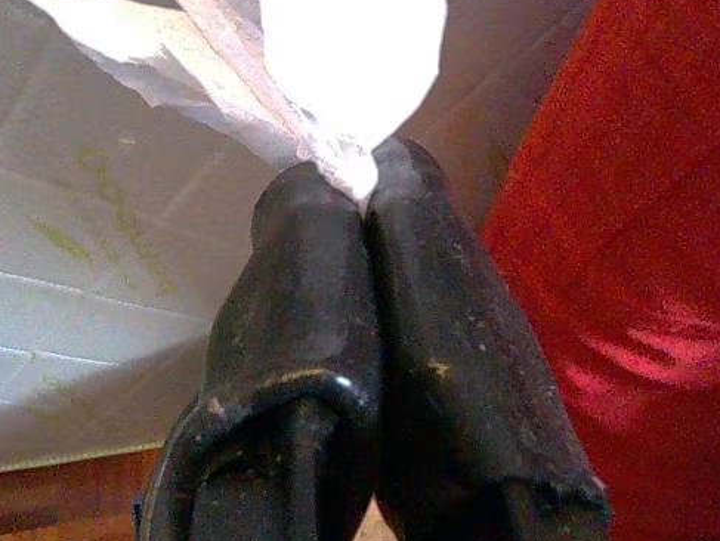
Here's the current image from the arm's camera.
A string stretched from pixel 411,291 to pixel 34,343 would measure 538 mm.
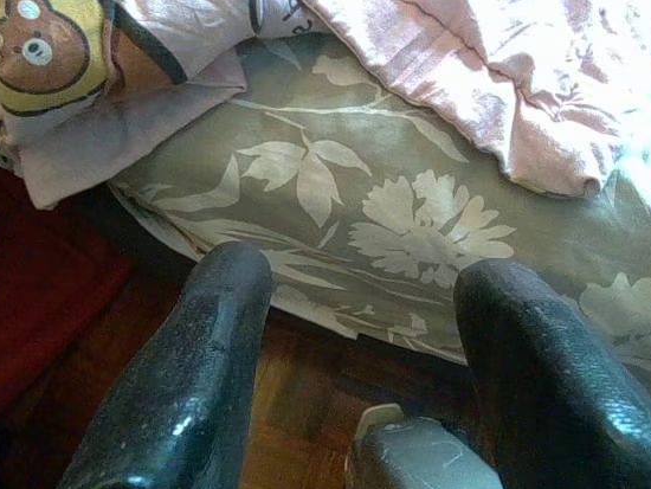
A string stretched from pixel 246,169 to pixel 619,264 would measure 254 mm.
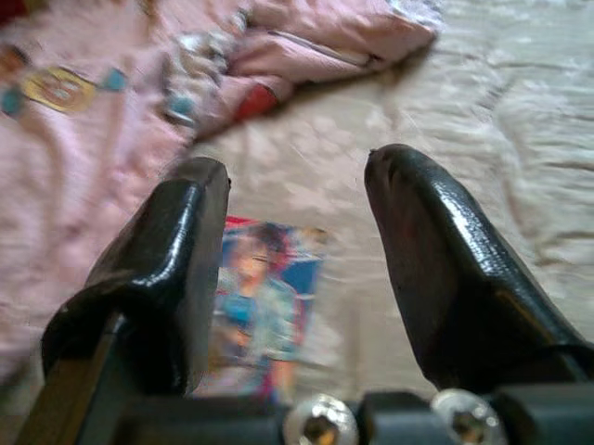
A string stretched from pixel 54,272 to pixel 261,138 would measure 250 mm.
